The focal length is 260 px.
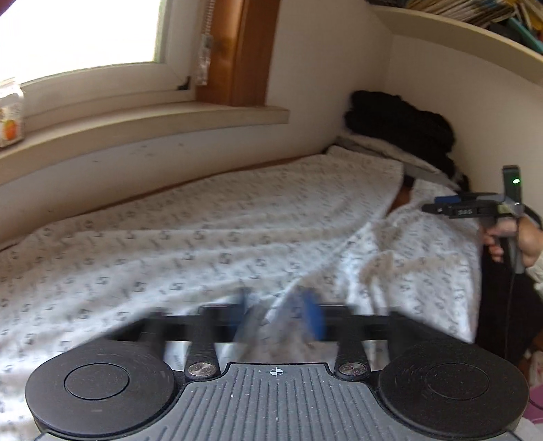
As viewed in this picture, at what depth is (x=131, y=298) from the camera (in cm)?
17.4

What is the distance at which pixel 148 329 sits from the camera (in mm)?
79

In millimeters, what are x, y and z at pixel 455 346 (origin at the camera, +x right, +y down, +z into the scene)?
(57, 39, 58)

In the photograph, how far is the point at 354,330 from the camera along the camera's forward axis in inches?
3.12

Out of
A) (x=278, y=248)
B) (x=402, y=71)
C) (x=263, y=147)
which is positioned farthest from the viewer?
(x=402, y=71)

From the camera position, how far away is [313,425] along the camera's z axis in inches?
1.54

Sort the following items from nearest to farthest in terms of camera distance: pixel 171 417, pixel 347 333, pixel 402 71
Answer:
pixel 171 417
pixel 347 333
pixel 402 71

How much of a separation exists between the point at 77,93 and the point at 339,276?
0.425 metres

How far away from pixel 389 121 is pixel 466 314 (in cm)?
52.8

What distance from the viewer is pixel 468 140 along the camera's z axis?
629 mm

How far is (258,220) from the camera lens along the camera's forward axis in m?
0.292

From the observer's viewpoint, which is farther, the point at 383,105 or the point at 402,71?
the point at 402,71

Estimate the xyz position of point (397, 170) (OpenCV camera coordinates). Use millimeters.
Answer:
(287, -116, 531)

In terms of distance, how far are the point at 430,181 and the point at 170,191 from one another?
525 mm

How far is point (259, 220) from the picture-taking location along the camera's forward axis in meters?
0.292

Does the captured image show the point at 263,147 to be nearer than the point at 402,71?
Yes

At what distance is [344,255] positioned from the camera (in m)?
0.258

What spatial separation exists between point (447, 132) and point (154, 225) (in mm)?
664

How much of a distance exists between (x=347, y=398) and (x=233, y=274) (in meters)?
0.173

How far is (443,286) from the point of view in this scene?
228 millimetres

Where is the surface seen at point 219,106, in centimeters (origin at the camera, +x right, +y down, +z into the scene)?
(-7.9, -17.2, 35.7)

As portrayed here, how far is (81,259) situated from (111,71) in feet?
0.950
